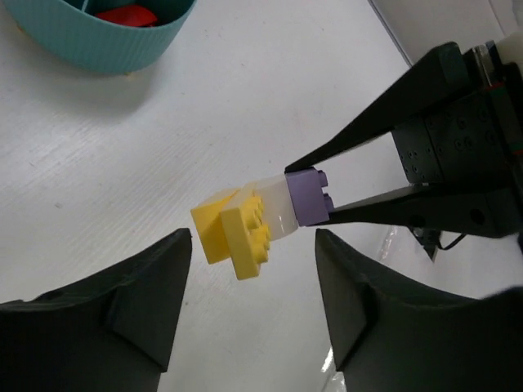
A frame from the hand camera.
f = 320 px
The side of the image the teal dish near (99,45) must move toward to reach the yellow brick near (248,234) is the right.
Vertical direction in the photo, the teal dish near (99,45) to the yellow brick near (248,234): down.
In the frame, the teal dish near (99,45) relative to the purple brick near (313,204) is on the left.
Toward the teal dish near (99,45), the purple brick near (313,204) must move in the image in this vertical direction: up.
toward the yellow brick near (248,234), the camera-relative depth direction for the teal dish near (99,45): closer
